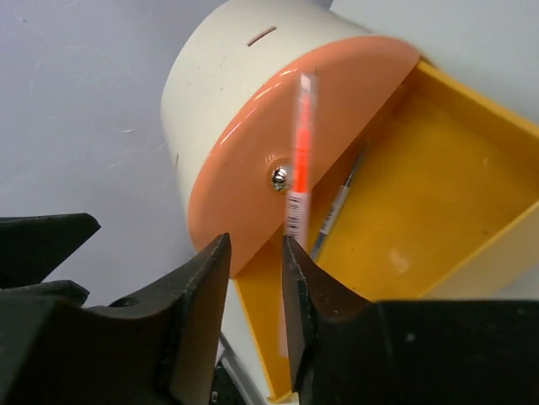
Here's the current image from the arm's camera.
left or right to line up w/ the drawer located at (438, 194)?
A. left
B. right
B
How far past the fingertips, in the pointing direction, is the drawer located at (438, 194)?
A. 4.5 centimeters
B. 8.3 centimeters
B
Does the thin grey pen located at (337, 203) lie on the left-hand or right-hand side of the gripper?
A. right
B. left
A
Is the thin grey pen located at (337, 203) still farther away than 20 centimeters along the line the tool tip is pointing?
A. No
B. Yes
A
